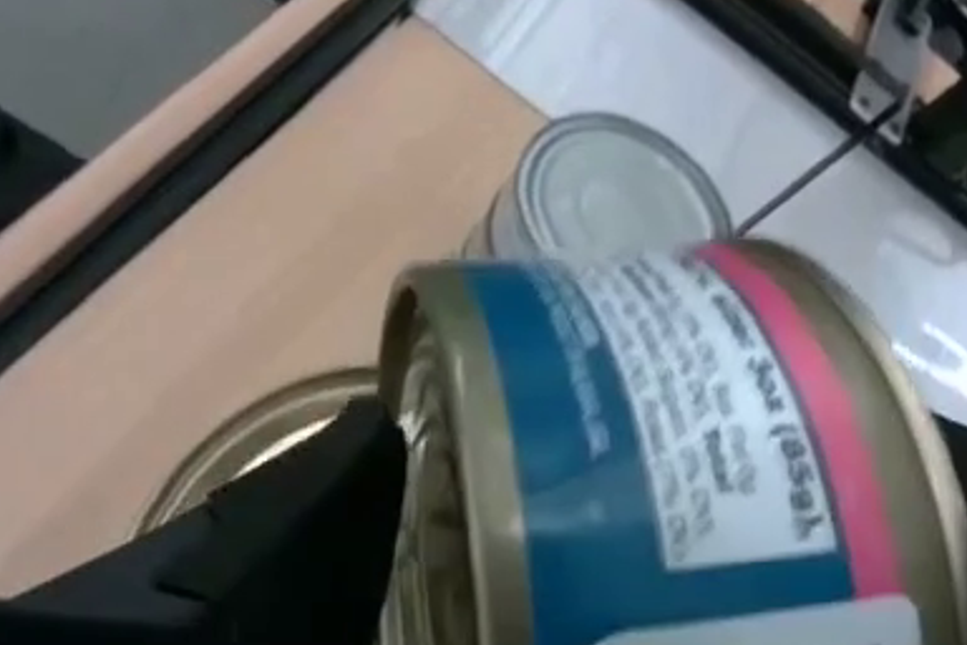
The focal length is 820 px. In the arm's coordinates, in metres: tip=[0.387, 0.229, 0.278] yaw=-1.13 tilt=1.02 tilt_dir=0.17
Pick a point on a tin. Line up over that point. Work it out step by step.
Tin: pixel (681, 568)
Where the gripper would land: (632, 440)
Error right in the picture ≈ -0.011 m (measured parallel to the ground, though from here the point appears right of the landing spot)
Error up in the picture ≈ -0.026 m
Picture right, in the arm's axes = (cos(yaw), sin(yaw)) = (cos(-1.13), sin(-1.13)) = (0.427, -0.904)
Picture up, in the arm's axes = (-sin(yaw), cos(yaw)) = (0.904, 0.427)
Move = error right · picture right + error up · picture up = -0.011 · (0.427, -0.904) + (-0.026) · (0.904, 0.427) = (-0.028, -0.001) m
Goal = tip + move = (0.387, 0.229) + (-0.028, -0.001) = (0.359, 0.228) m
Distance to move = √((-0.028)² + (-0.001)²) = 0.028 m
Lined up before moving (within 0.02 m)? 0.028 ≥ 0.02, so no
